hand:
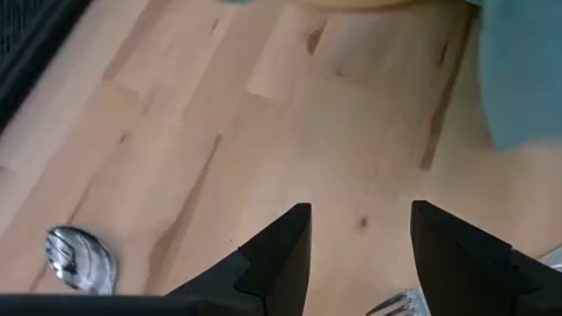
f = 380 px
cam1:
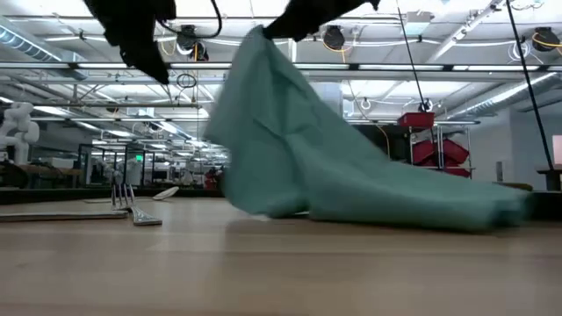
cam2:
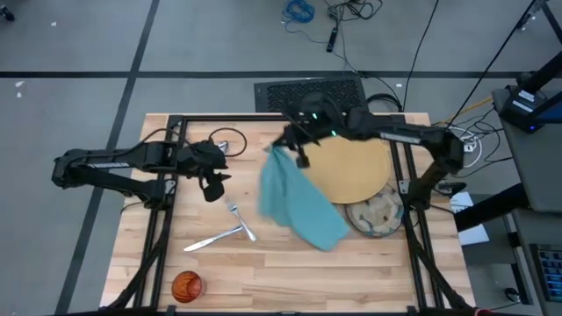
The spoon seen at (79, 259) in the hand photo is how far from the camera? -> 10.8 in.
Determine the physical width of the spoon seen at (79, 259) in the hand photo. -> 2.1 in.
